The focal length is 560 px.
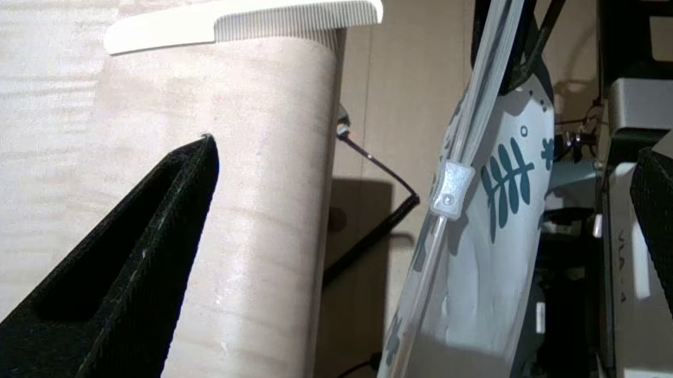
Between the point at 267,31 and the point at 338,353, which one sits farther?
the point at 338,353

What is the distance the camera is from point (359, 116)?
3.835 feet

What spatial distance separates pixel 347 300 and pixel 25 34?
79.1cm

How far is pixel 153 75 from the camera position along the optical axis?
0.340 m

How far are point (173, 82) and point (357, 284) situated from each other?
0.779 meters

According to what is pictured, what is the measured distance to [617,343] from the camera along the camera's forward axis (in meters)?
0.450

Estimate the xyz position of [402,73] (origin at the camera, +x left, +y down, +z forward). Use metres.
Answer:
(-0.144, -0.245, 1.194)

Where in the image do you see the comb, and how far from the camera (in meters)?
[242, 21], 0.345 meters

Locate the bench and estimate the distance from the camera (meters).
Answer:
(43, 118), 0.336 meters

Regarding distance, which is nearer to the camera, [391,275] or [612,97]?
[612,97]

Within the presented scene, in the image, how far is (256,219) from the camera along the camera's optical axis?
12.13 inches

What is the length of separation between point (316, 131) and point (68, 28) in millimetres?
165

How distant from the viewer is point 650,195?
0.371 ft

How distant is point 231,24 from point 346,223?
2.562 ft

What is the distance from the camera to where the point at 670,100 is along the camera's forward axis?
0.493 m

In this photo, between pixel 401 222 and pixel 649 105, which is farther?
pixel 401 222

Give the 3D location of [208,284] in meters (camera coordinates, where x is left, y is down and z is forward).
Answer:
(0.065, 0.049, 0.296)

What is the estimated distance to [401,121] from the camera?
3.810ft

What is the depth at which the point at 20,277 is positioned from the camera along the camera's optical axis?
1.003ft
